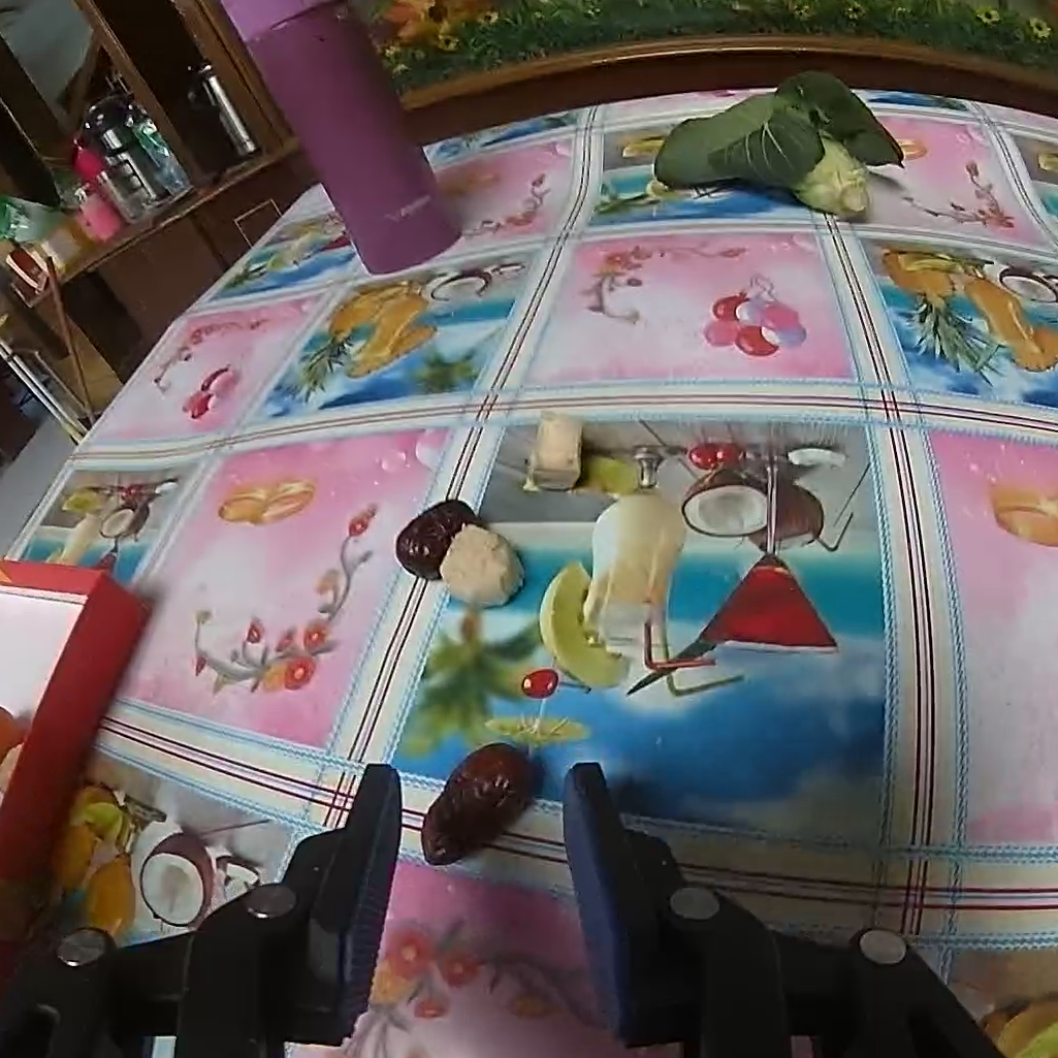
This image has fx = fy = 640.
The dark brown date at pixel column 487, row 790 sits 14 centimetres from the camera.
At its longest, the dark brown date at pixel column 487, row 790 measures roughly 3 centimetres.
